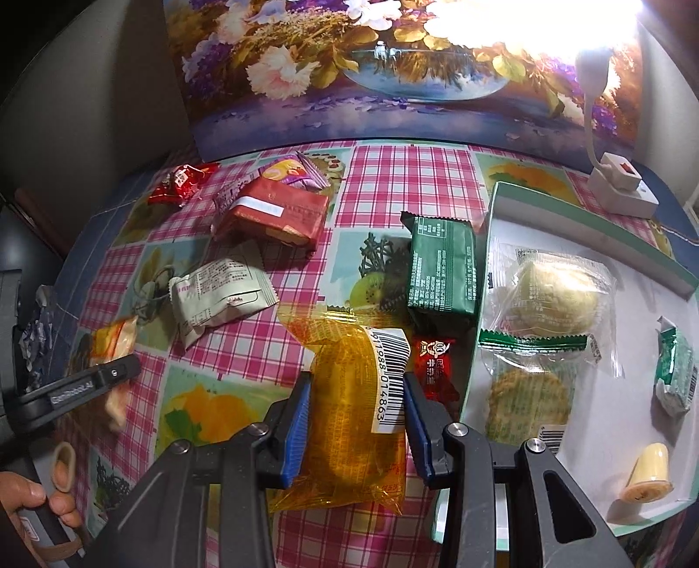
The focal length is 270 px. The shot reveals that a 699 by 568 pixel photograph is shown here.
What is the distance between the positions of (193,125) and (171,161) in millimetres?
152

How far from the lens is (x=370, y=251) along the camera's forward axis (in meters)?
0.19

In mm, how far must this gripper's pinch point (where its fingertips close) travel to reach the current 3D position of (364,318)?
51

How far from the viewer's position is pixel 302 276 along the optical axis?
19.3 cm

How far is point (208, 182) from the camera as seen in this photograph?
279 mm

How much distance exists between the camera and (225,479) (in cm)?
5.2

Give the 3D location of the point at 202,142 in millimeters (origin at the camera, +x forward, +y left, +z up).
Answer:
(281, 215, 234)

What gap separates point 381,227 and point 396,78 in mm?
174

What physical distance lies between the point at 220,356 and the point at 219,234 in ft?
0.32

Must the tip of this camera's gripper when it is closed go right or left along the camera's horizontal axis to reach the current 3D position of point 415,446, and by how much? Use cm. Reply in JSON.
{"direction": "right", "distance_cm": 2.0}

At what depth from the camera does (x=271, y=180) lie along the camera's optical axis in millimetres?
180

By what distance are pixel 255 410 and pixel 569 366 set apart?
0.622ft

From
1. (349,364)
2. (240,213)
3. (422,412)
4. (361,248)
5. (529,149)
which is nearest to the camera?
(422,412)

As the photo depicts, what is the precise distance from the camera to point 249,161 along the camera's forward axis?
282 millimetres

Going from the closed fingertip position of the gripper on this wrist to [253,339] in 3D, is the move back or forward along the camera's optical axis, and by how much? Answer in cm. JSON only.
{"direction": "forward", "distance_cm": 4.8}

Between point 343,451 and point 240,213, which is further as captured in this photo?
point 240,213

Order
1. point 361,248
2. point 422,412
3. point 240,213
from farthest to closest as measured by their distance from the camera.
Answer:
point 361,248
point 240,213
point 422,412

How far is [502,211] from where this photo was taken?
18.0 cm

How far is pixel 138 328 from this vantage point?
20.1 centimetres

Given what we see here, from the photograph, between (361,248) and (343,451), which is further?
(361,248)

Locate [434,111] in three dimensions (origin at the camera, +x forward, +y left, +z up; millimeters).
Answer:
(218, -84, 207)

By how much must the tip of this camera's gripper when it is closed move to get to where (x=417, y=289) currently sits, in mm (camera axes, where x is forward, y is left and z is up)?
(16, -34, 47)

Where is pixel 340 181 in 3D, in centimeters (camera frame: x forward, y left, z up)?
(23.2, 1.3, 11.8)

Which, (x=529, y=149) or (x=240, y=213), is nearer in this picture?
(x=240, y=213)

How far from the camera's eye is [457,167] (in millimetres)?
221

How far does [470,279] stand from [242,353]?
0.15 metres

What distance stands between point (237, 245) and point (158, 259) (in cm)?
12.2
